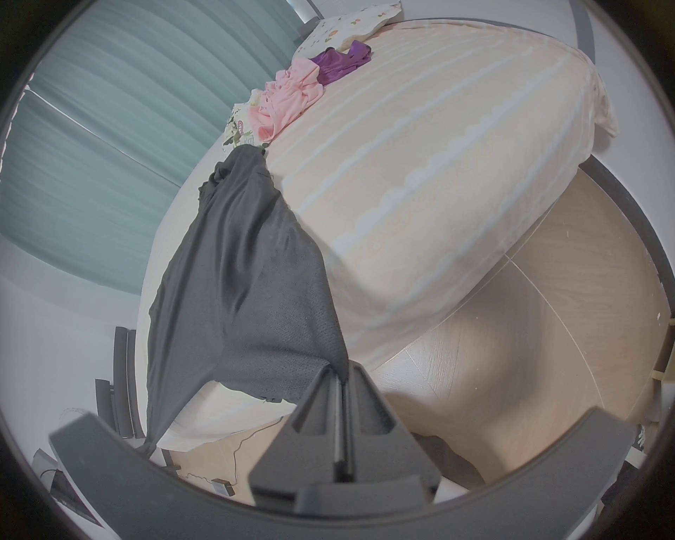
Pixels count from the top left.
Operator: Checking: how far is the spot at (231, 148) from my camera right now in m? No need to be exact.
Robot: 0.34
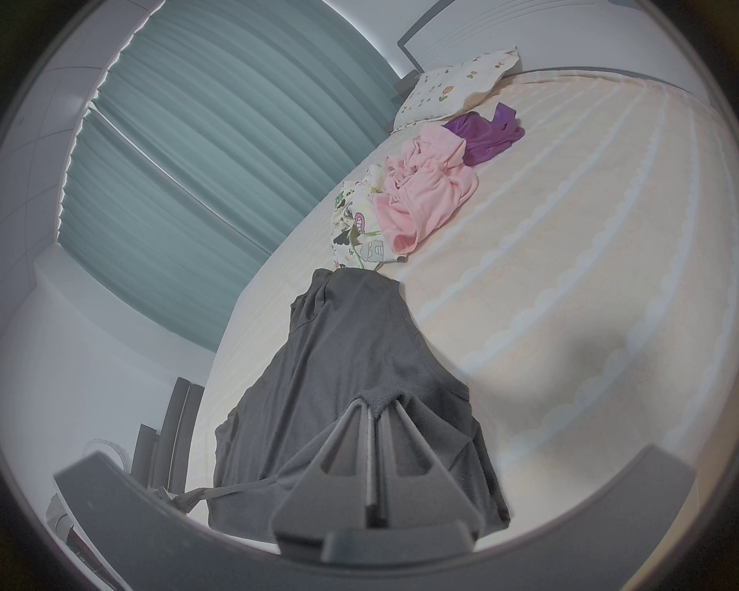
Operator: Checking: how far is the spot at (297, 336) from my camera right now in m? No need to be exact.
Robot: 0.36
